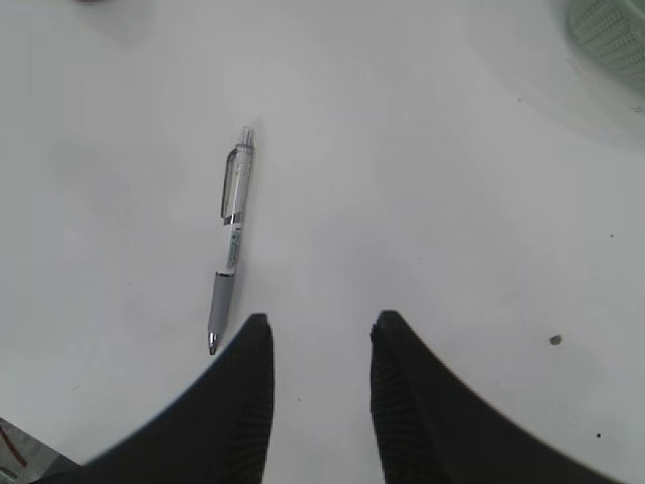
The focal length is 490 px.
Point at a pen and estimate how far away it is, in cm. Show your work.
Pixel: (240, 158)
Opposite edges: (210, 354), (244, 127)
Apparent size = √((244 − 210)² + (354 − 127)²) = 230 px
True size ≈ 15.0 cm
Distance from the camera = focal length × true size ÷ apparent size = 490 × 15.0 ÷ 230 = 32.0 cm
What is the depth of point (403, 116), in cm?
30.3
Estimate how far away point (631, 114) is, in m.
0.284
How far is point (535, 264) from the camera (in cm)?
30.0
